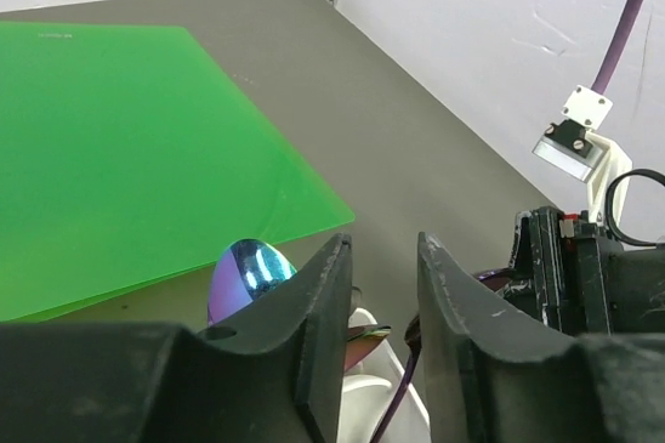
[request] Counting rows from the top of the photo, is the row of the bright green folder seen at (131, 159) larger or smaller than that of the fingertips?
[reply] smaller
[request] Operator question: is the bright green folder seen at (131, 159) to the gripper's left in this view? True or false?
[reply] true
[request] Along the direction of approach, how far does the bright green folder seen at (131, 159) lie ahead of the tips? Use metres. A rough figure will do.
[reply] ~0.13 metres
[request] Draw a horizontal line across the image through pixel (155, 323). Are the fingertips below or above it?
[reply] above
